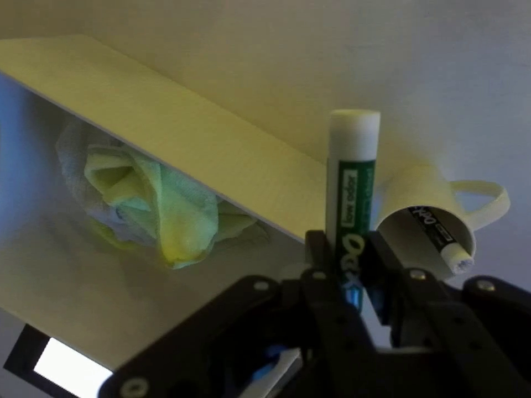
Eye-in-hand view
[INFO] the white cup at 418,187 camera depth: 35.2 centimetres
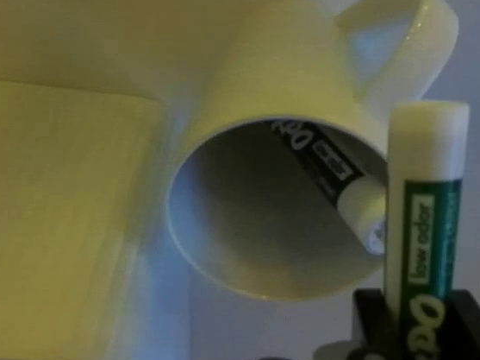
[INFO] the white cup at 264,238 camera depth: 25.2 centimetres
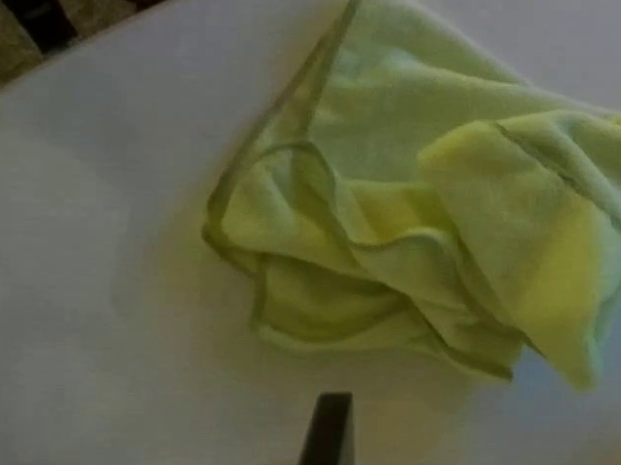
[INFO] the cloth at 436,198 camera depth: 34.1 centimetres
